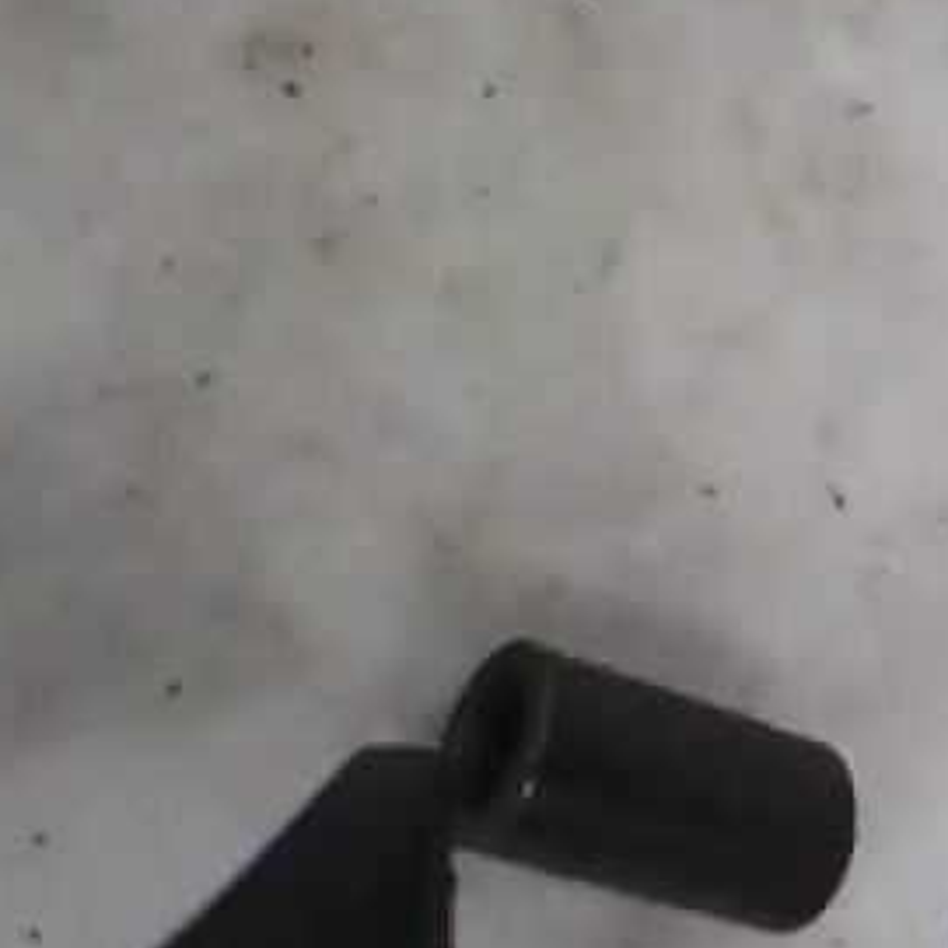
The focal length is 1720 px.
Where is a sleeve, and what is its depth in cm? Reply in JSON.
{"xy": [655, 788], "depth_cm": 14.4}
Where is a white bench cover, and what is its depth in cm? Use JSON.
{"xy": [687, 40], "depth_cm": 16.2}
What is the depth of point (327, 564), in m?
0.145
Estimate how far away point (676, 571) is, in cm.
16.2
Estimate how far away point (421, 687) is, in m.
0.149
